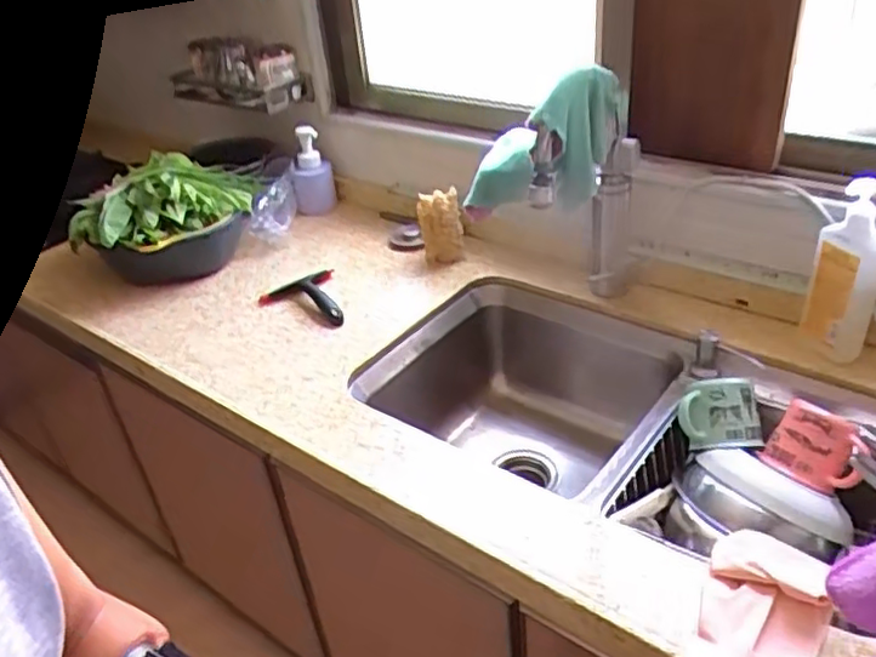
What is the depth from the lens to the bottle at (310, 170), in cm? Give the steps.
Opposite edges: (302, 125), (318, 215)
Real size across the view ≈ 19.0 cm
Apparent size = √((318 − 302)² + (215 − 125)²) = 91 px
Focal length ≈ 730 px
Distance from the camera = focal length × real size / apparent size = 730 × 19.0 / 91 = 152.4 cm
